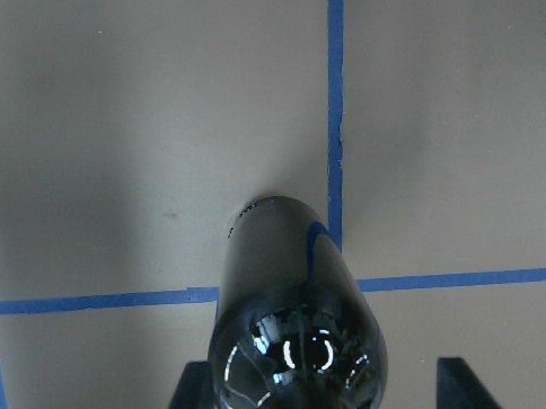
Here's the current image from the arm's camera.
Q: Range to the surface at (124, 406), in centimetres?
A: ~38.3 cm
Q: Say how far the surface at (501, 207) is from the surface at (398, 147). (in centimetres)
A: ~8.6 cm
Q: What is the depth value of the surface at (149, 248), in centimetres?
A: ~35.1 cm
Q: Need the farther of the surface at (398, 147) and the surface at (271, 352) from the camera.
A: the surface at (398, 147)
Q: From where this photo was taken, how far away is the surface at (430, 303), in centimetres?
A: ~37.2 cm
Q: The surface at (124, 406) and the surface at (271, 352): distance, in centimetres?
A: ~23.7 cm
Q: So how far away from us is the surface at (501, 207) in this picture, in centimetres?
A: ~35.5 cm
Q: Judging from the image, how far is the surface at (55, 370) from the surface at (430, 303), in centimetres?
A: ~26.8 cm
